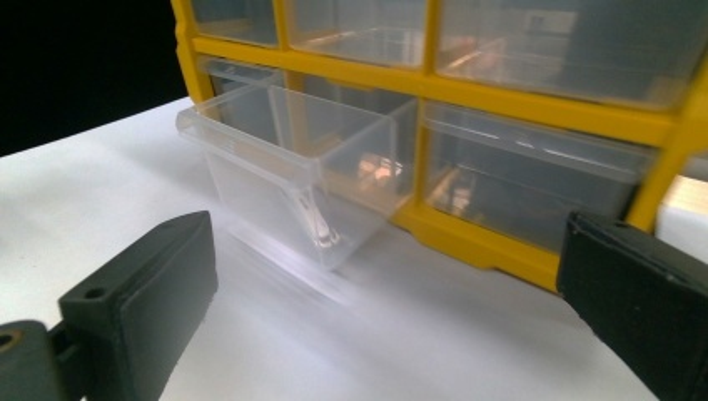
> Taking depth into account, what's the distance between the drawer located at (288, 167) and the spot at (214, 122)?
66 mm
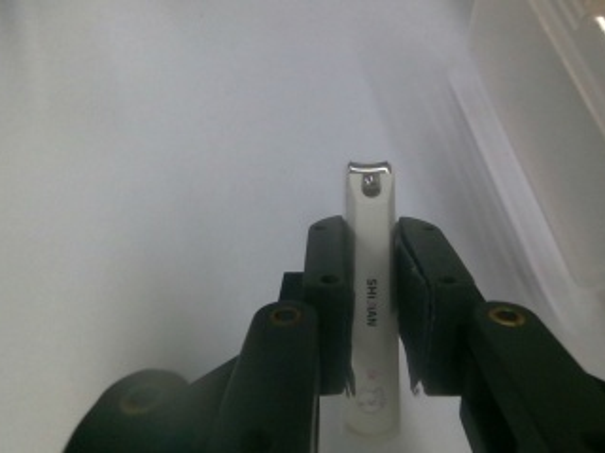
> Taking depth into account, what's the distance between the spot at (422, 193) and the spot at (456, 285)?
112 mm
